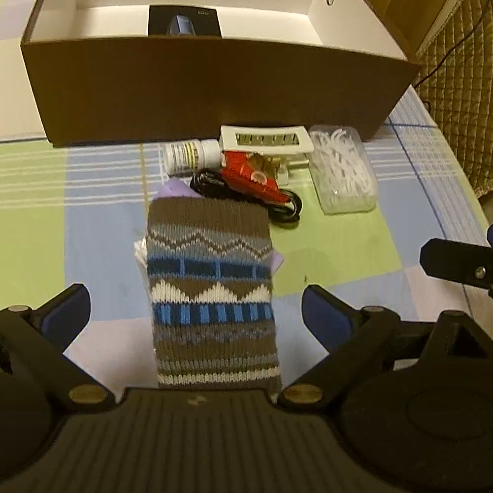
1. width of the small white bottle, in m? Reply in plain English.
That'd be about 0.03m.
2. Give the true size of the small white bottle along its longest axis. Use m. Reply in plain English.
Roughly 0.05m.
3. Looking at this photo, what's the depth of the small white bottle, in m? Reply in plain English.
0.31m, roughly.
